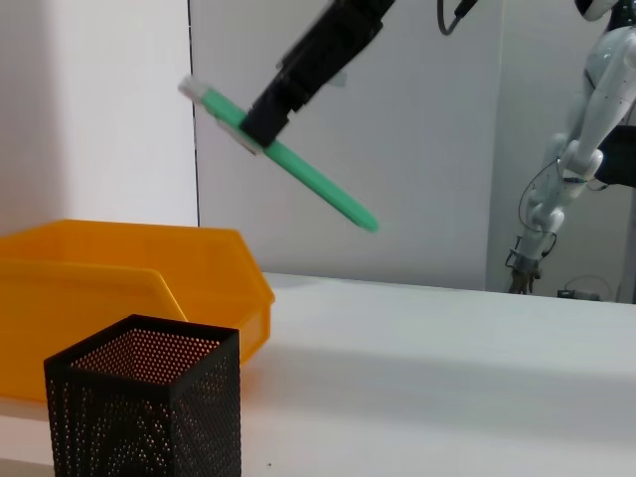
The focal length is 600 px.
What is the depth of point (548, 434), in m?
0.436
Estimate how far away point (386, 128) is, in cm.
78.8
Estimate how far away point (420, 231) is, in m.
0.807
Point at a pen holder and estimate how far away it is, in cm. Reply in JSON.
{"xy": [144, 395], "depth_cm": 27.7}
